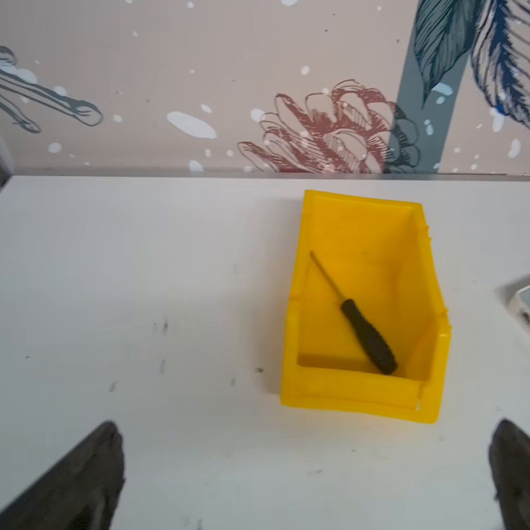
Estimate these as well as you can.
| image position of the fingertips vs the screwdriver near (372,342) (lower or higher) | lower |
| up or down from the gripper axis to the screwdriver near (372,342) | down |
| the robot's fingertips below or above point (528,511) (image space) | above |
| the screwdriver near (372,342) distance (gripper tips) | 24.6 cm |
